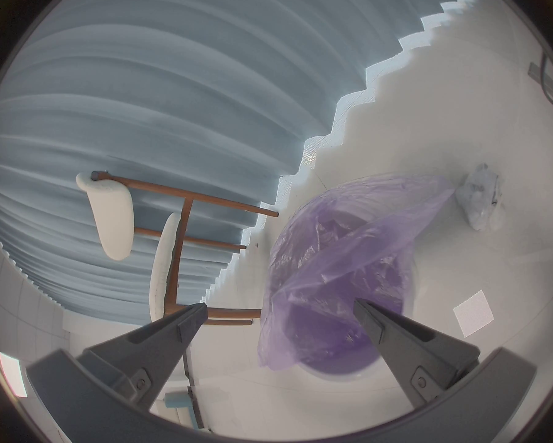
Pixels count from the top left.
is the surface at (217, 112) behind the surface at (249, 299) depth-wise
Format: JSON

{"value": false}

is the surface at (236, 198) behind the surface at (397, 111) depth-wise
Format: JSON

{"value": true}

is the surface at (166, 273) behind the surface at (334, 83) depth-wise
Format: JSON

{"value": false}

Report the depth value at the surface at (218, 202). Report lengths in cm. Format: JSON

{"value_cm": 59.1}

Judging from the image, how far is the surface at (334, 83) from the surface at (166, 273) in cm? Format: JSON

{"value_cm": 78.4}

